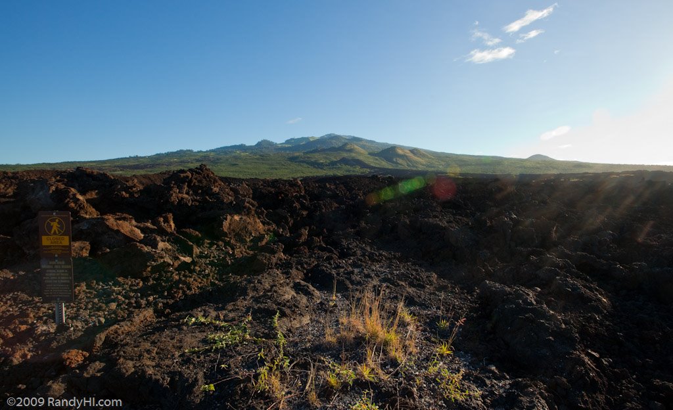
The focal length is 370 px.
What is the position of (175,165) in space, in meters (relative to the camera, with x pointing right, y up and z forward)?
(-27.31, 6.76, 62.25)

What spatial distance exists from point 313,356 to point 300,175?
44.4m

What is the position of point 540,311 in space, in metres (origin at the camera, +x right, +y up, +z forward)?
(2.85, -1.49, 5.11)

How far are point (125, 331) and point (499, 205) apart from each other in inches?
401

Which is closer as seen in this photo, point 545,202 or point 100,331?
point 100,331

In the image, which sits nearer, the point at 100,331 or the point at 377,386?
the point at 377,386

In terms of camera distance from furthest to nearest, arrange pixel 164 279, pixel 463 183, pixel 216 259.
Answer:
pixel 463 183 > pixel 216 259 > pixel 164 279

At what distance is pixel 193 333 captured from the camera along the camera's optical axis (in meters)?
4.67

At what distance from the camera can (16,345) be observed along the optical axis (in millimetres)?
4352

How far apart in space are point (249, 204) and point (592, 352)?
8014 millimetres

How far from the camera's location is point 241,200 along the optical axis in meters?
9.76

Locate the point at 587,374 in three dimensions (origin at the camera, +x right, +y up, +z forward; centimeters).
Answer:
(279, -188, 406)

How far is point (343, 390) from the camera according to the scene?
12.2 feet

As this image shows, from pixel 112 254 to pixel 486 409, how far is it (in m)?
6.22

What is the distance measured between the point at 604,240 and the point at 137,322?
353 inches

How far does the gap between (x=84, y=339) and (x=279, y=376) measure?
8.74 feet

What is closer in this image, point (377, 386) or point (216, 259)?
point (377, 386)

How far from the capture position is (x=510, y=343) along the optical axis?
4816 mm

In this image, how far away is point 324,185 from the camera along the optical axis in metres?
14.7

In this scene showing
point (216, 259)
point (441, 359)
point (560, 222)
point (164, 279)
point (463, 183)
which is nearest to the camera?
point (441, 359)

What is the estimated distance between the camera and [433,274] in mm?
7398

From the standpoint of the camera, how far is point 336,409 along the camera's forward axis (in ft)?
11.4

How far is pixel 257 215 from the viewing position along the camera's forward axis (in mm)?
9906
